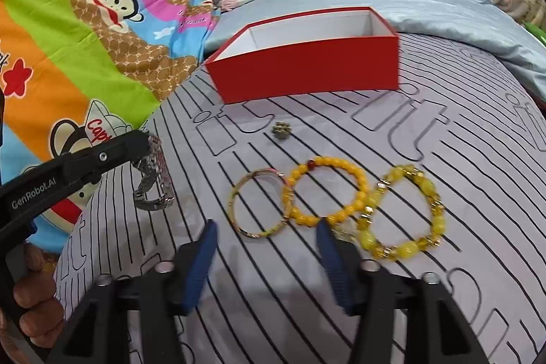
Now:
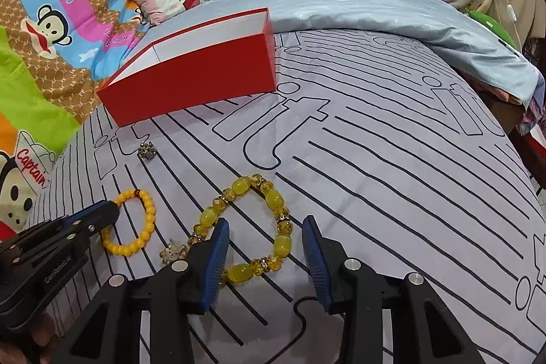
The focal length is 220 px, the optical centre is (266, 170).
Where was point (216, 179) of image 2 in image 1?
[371, 166]
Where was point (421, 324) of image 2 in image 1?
on the gripper
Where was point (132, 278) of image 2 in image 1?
[282, 263]
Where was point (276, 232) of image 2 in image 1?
[431, 215]
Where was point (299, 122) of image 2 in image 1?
[428, 122]
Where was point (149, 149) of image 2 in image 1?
[285, 128]
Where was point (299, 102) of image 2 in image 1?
[423, 104]
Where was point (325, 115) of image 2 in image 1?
[447, 119]
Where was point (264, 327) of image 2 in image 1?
hidden
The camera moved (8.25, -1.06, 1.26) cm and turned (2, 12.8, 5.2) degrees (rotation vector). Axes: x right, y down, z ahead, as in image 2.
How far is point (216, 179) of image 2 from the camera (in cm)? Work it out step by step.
In image 1: (371, 166)
Lens distortion: too large to triangulate
Depth ≈ 16.3 cm
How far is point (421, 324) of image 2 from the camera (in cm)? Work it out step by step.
In image 1: it moves with the camera, so can't triangulate
Depth ≈ 3.8 cm
